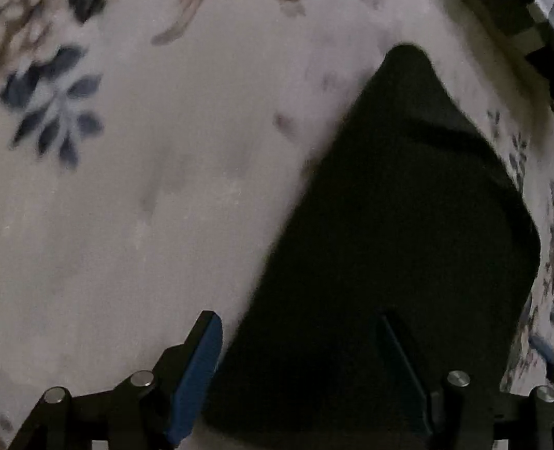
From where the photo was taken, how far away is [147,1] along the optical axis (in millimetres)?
142

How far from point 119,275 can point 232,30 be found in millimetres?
149

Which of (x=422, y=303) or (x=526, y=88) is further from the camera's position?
(x=526, y=88)

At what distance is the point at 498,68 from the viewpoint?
0.31 meters

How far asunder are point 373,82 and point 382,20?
8.1cm

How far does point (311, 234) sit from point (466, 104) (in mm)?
234

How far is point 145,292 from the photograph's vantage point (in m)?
0.14

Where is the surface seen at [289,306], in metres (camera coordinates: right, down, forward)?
(0.007, 0.043, 0.165)

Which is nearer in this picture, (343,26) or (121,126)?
(121,126)

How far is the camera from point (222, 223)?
0.16 metres

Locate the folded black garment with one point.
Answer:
(399, 244)

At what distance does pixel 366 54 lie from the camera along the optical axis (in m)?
0.20

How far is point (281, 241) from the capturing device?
17.4 centimetres

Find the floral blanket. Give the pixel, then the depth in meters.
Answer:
(151, 202), 0.147 meters

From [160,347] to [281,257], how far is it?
80 millimetres

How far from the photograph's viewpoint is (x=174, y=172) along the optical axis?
0.15 m

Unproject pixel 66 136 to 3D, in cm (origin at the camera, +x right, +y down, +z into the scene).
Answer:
(-10.6, -4.4, 12.9)

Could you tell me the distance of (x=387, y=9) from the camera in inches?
8.56

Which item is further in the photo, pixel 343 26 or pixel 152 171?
pixel 343 26
